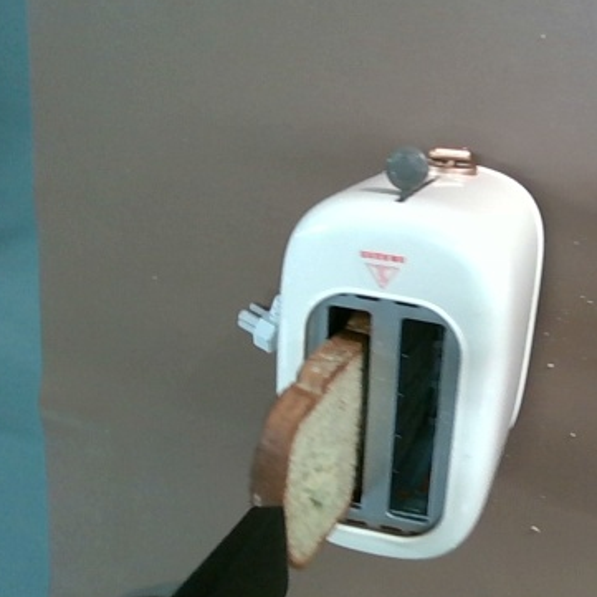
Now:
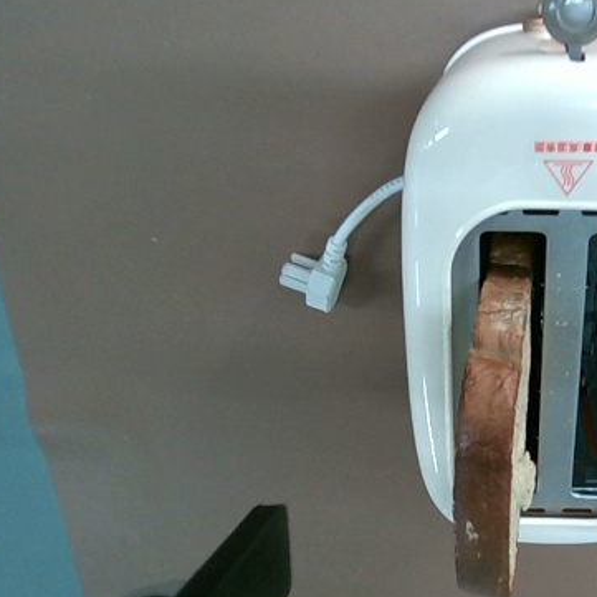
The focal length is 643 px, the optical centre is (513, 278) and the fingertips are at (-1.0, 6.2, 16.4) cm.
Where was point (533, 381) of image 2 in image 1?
[363, 420]
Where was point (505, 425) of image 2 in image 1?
[288, 432]
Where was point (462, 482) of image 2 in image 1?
[256, 465]
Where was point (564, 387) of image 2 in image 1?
[382, 428]
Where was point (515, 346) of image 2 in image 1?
[318, 383]
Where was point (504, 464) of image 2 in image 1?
[284, 459]
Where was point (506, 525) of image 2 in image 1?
[281, 502]
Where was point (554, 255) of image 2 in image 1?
[376, 329]
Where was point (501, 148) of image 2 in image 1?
[339, 251]
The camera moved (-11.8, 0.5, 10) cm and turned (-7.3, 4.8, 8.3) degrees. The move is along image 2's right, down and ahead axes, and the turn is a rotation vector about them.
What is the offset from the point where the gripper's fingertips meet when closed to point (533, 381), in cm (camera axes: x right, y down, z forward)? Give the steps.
Match in image 1: (363, 420)
Lens distortion: small
With the camera's turn undone = (363, 420) rotated by (7.3, -4.8, -8.3) degrees = (325, 362)
Shift in x = 325 - 533 = -208 px
Pixels from centre = 325 - 513 = -188 px
Depth = (focal length * move right - pixels from centre * move ahead) / shift = (643 * (-11.8) - (-188) * 10) / (-208) = (-7587.4 - (-1880)) / (-208) = -5707.4 / (-208) = 27.4 cm
Right of the camera = (x - centre x) * depth / focal length = (533 - 513) * 27.4 / 643 = 0.9 cm
Down from the camera = (y - centre y) * depth / focal length = (381 - 278) * 27.4 / 643 = 4.4 cm
From the fingertips = (right, down, depth) - fingertips = (0.9, 4.4, 27.4) - (-1.0, 6.2, 16.4) = (1.9, -1.8, 11.0) cm
Between the fingers? no
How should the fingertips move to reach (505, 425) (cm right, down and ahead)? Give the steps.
Match in image 1: (288, 432)
Lens distortion: small
With the camera's turn undone = (288, 432) rotated by (7.3, -4.8, -8.3) degrees = (252, 386)
Shift in x = 252 - 505 = -253 px
Pixels from centre = 252 - 513 = -261 px
Depth = (focal length * move right - pixels from centre * move ahead) / shift = (643 * (-11.8) - (-261) * 10) / (-253) = (-7587.4 - (-2610)) / (-253) = -4977.4 / (-253) = 19.7 cm
Right of the camera = (x - centre x) * depth / focal length = (505 - 513) * 19.7 / 643 = -0.2 cm
Down from the camera = (y - centre y) * depth / focal length = (425 - 278) * 19.7 / 643 = 4.5 cm
From the fingertips = (right, down, depth) - fingertips = (-0.2, 4.5, 19.7) - (-1.0, 6.2, 16.4) = (0.8, -1.7, 3.3) cm
Between the fingers? no
